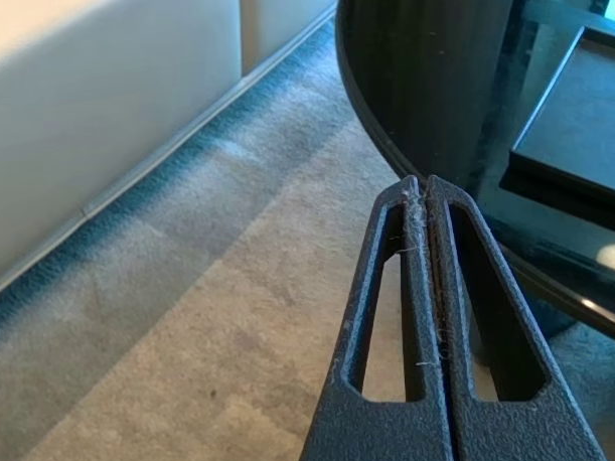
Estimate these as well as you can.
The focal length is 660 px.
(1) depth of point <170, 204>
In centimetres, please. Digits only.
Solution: 115.1
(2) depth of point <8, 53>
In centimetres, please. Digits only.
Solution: 72.7
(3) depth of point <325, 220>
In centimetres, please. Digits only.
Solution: 111.7
